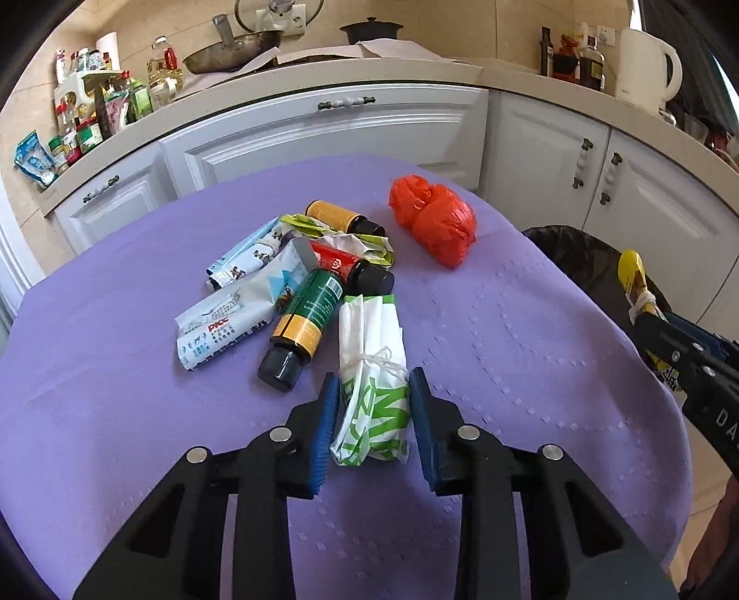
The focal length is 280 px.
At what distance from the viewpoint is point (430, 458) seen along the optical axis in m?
0.072

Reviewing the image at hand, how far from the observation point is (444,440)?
0.076m

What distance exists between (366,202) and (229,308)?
0.172m

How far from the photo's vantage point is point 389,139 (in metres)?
0.565

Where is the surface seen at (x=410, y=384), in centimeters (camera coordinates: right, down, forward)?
(1.5, 3.0, 10.9)

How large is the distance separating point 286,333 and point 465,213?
132 millimetres

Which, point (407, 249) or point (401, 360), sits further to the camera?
point (407, 249)

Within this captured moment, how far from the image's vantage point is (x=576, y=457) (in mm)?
95

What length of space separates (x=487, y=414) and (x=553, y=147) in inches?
25.83

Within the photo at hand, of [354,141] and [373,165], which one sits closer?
[373,165]

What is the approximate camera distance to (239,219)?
261 mm

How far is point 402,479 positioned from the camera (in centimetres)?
10.1

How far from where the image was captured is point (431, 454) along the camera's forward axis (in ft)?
0.239

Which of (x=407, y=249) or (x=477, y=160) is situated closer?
(x=407, y=249)

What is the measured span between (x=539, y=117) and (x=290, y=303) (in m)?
0.694

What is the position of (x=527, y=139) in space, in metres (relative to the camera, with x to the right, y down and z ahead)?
(0.383, -0.422, 0.530)

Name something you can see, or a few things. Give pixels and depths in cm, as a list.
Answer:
- crumpled orange bag [434, 216]: 17.1 cm
- white-and-green packet [369, 323]: 12.7 cm
- red bottle [350, 267]: 16.4 cm
- purple tablecloth [508, 350]: 14.0 cm
- green bottle [304, 323]: 13.6 cm
- yellow bottle [342, 216]: 20.8 cm

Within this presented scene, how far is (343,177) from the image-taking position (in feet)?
1.030
